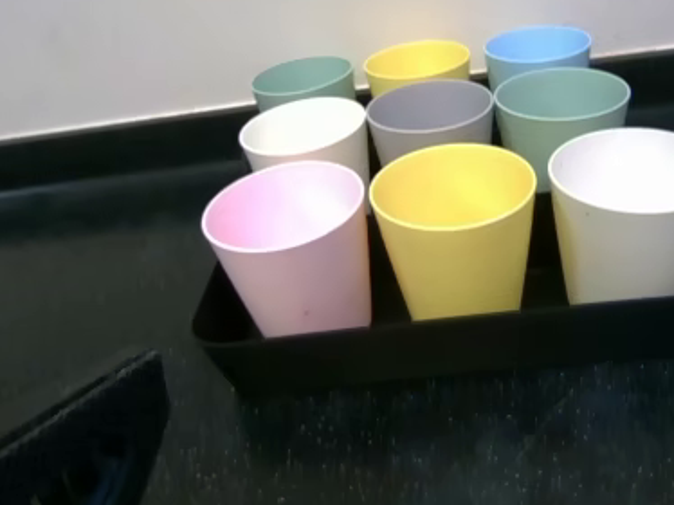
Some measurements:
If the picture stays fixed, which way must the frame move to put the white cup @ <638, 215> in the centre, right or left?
right
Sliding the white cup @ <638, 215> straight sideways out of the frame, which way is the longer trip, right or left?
left
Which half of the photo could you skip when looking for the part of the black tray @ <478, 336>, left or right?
left
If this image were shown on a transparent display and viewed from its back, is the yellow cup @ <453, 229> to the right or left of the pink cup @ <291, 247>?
left
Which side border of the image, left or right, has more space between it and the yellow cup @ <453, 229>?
left
